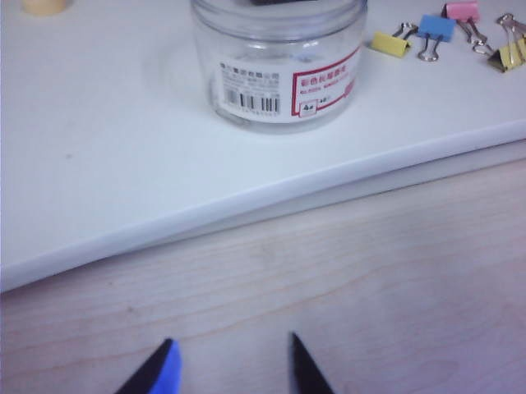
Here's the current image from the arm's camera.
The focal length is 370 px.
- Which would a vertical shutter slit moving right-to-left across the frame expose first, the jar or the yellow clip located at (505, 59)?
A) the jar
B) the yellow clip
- B) the yellow clip
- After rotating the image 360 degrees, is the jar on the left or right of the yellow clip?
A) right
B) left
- B) left
